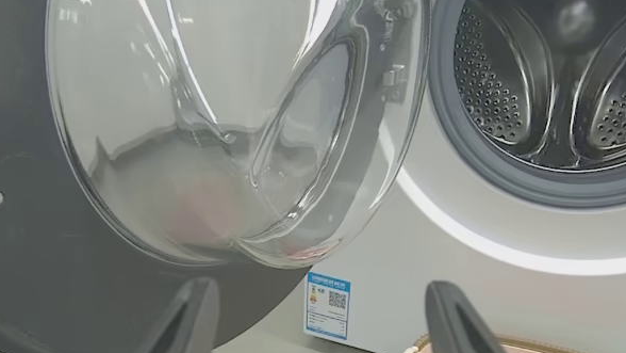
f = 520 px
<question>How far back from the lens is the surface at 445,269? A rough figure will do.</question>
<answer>About 60 cm</answer>
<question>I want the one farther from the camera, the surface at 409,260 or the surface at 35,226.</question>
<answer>The surface at 409,260</answer>
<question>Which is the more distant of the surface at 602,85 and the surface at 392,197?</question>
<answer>The surface at 602,85</answer>
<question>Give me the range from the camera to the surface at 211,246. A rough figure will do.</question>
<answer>About 31 cm</answer>
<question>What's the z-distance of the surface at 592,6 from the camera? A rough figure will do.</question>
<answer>About 72 cm</answer>
